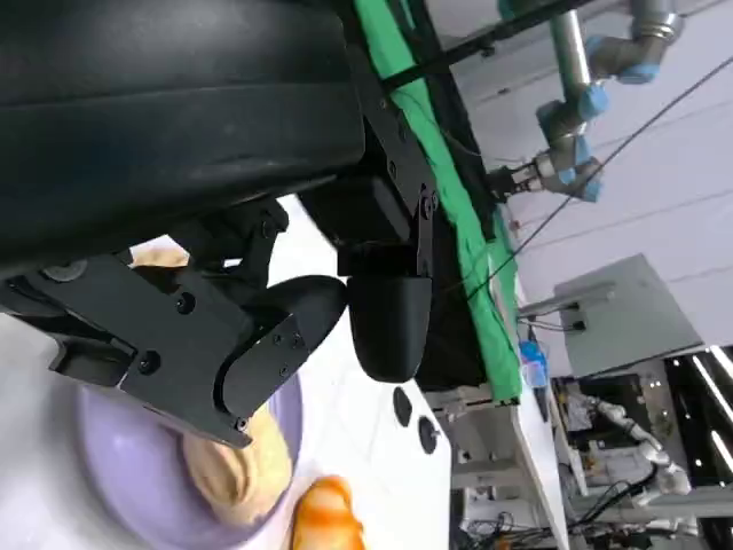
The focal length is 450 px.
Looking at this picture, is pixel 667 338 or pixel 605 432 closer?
pixel 667 338

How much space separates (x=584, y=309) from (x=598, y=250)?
0.516m

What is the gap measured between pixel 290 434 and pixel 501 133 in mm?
1841

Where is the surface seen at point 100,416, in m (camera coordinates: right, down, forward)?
(-0.153, 0.079, 0.251)

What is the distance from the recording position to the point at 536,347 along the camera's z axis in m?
1.464

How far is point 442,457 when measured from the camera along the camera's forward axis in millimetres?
726

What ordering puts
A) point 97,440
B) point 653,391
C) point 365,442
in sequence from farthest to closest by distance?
point 653,391
point 365,442
point 97,440

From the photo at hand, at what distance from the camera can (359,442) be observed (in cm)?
51.3

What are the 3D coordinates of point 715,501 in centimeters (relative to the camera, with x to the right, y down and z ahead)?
(156.4, 102.9, 203.5)

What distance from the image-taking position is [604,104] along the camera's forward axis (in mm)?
1121

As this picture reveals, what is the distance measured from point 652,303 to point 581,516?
1611 millimetres

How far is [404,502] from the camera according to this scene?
22.15 inches

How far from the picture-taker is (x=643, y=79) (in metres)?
1.471

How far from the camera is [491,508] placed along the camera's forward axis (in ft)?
8.042

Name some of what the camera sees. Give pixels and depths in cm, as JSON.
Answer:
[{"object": "plate", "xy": [116, 482], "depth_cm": 24.4}, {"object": "towel", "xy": [230, 470], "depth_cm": 27.3}]

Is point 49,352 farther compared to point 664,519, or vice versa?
point 664,519

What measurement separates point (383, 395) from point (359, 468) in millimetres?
124

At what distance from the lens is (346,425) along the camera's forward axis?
0.499m
